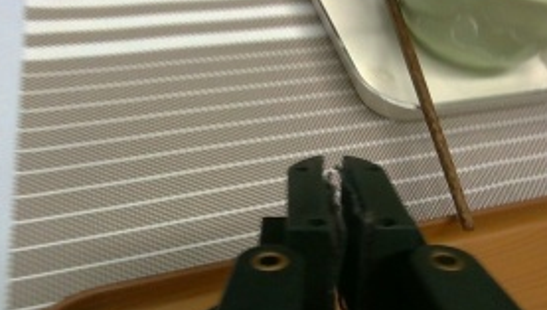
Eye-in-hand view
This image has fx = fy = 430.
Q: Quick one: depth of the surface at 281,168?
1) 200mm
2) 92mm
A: 1)
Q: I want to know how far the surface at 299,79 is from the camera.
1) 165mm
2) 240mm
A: 2)
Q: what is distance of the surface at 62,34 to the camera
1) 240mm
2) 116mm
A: 1)
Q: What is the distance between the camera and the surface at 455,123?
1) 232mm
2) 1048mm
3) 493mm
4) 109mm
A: 1)
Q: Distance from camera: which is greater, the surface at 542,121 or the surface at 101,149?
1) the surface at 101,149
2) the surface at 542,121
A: 2)
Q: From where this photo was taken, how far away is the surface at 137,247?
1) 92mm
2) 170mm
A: 2)
